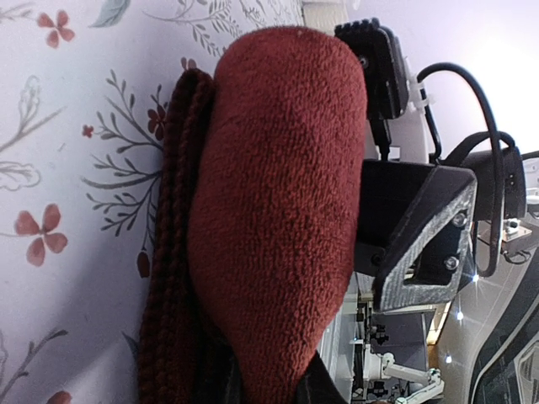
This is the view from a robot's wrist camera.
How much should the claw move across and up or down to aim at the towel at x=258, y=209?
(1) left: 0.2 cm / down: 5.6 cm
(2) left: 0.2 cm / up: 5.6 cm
(2)
